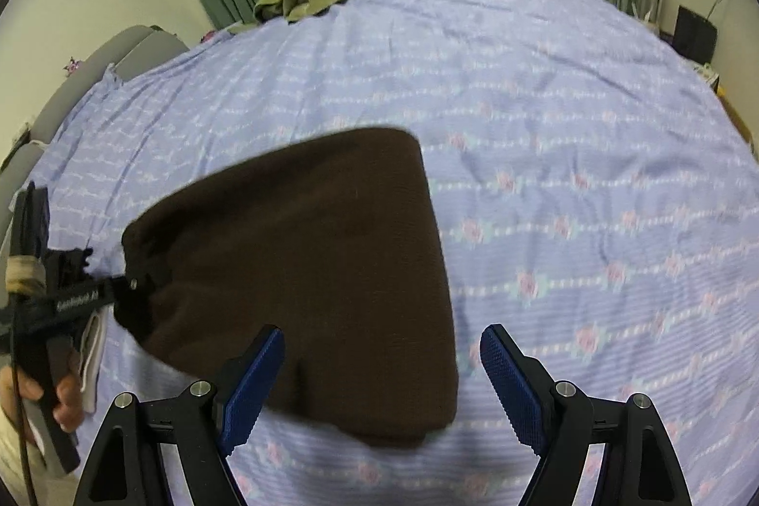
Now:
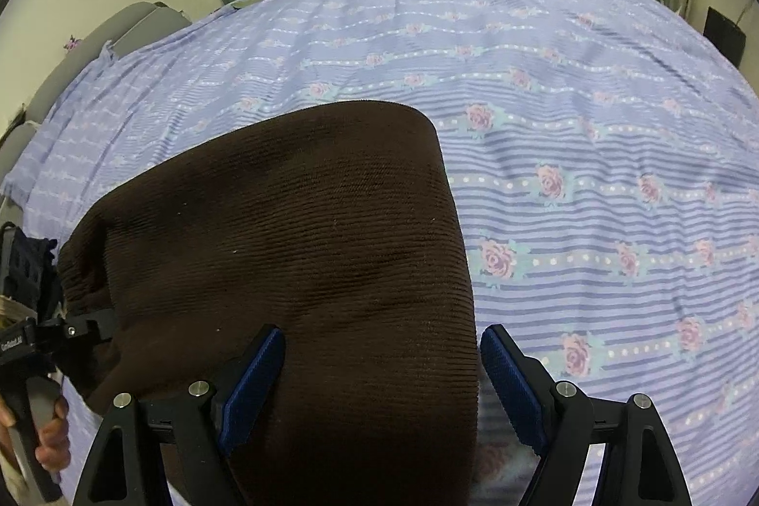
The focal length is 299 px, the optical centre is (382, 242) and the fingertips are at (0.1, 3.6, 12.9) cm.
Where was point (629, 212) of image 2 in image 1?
[564, 197]
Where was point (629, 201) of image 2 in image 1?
[565, 190]
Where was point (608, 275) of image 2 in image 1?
[546, 238]
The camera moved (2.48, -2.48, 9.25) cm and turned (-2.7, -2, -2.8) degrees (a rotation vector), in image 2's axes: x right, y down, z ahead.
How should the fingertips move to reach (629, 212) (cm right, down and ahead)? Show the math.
In image 1: (564, 197)
Lens distortion: too large to triangulate
Depth ≈ 13.4 cm
Right of the camera ≈ 14.9 cm
Down from the camera ≈ -1.8 cm
Offset = (right, down, depth) - fingertips = (14.9, -1.8, 13.4) - (0.1, 3.6, 12.9) = (14.8, -5.4, 0.5) cm
Between the fingers? no
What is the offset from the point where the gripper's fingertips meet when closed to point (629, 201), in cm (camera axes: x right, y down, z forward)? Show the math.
In image 1: (565, 190)
Lens distortion: too large to triangulate
Depth ≈ 13.7 cm
Right of the camera ≈ 15.4 cm
Down from the camera ≈ -2.6 cm
Offset = (right, down, depth) - fingertips = (15.4, -2.6, 13.7) - (0.1, 3.6, 12.9) = (15.3, -6.2, 0.8) cm
Between the fingers? no
